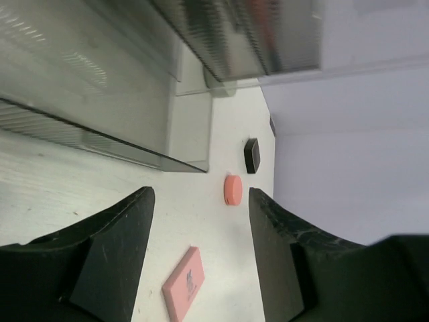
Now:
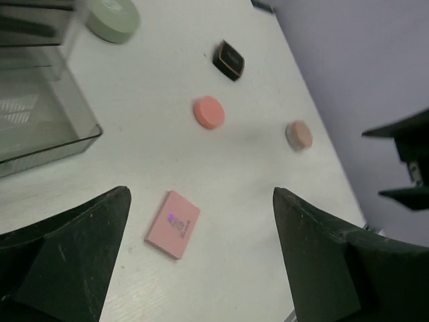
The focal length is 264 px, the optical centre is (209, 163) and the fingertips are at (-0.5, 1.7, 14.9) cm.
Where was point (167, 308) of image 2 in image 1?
out of view
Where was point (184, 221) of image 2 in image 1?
[194, 284]
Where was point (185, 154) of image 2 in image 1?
[209, 217]
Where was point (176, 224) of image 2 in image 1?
[189, 284]
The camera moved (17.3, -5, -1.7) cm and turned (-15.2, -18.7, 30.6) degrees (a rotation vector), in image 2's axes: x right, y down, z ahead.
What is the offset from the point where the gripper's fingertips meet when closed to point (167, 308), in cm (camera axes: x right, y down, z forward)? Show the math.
Match in image 1: out of view, so can't triangulate
Estimated depth ≈ 30.5 cm
Right of the camera ≈ -4.8 cm
Down from the camera ≈ 16.9 cm
Offset = (right, down, depth) − fingertips = (-4.8, 16.9, 30.5) − (-0.5, 1.7, 14.9) = (-4.3, 15.2, 15.6) cm
Is that point where the fingertips would close? no
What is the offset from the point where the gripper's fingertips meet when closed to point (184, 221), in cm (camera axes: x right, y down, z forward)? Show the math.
Match in image 1: (194, 284)
Lens distortion: small
Corrected for the turn = (194, 284) rotated by (15.2, 18.7, -30.6) degrees = (322, 183)
Shift in x = 322 − 184 = 138 px
Pixels from centre = 322 − 209 = 113 px
Depth = (focal length × move right − pixels from centre × move ahead) / shift = (264 × 17.3 − 113 × (-1.7)) / 138 = (4567.2 − (-192.1)) / 138 = 4759.3 / 138 = 34.5 cm
Right of the camera = (x − centre x) × depth / focal length = (184 − 209) × 34.5 / 264 = -3.3 cm
Down from the camera = (y − centre y) × depth / focal length = (221 − 163) × 34.5 / 264 = 7.6 cm
Offset = (right, down, depth) − fingertips = (-3.3, 7.6, 34.5) − (-0.5, 1.7, 14.9) = (-2.8, 5.9, 19.6) cm
Is that point where the fingertips would close? no
